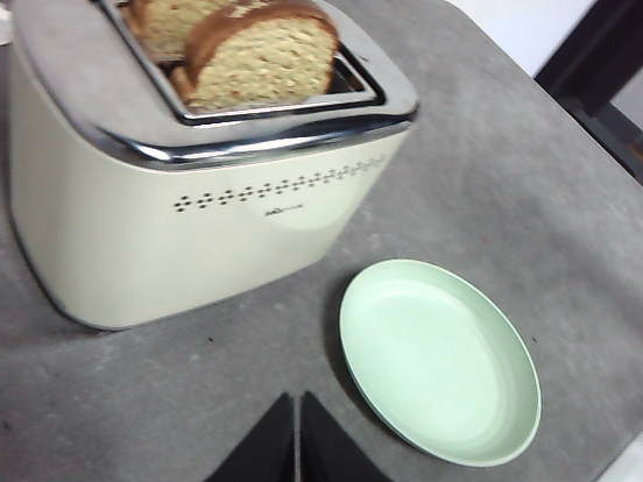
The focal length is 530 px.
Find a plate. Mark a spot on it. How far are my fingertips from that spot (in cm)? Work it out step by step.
Where the fingertips would meet: pixel (302, 407), depth ~ 12.3 cm
Plate: pixel (437, 360), depth ~ 49.0 cm
Forward = object depth - fingertip depth = 49.0 - 12.3 = 36.7 cm
Right of the fingertips ~ 12.8 cm
Down from the fingertips ~ 4.5 cm
Straight-line distance = sqrt(forward**2 + right**2 + down**2) = sqrt(36.7**2 + 12.8**2 + 4.5**2) = 39.1 cm
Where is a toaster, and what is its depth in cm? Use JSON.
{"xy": [157, 208], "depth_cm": 28.0}
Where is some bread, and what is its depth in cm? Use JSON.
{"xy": [259, 51], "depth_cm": 29.1}
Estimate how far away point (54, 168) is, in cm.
28.4
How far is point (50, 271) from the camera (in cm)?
34.8
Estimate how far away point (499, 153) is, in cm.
79.0
